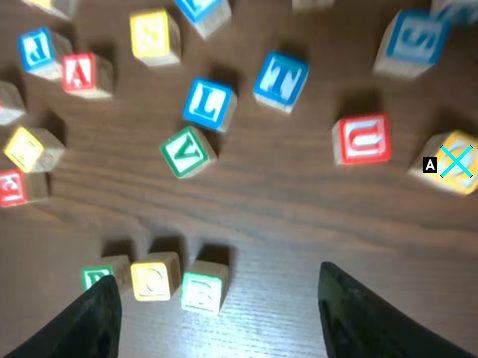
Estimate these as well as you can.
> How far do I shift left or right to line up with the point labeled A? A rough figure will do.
Estimate: 15 centimetres to the right.
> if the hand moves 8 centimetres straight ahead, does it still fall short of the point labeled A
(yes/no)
yes
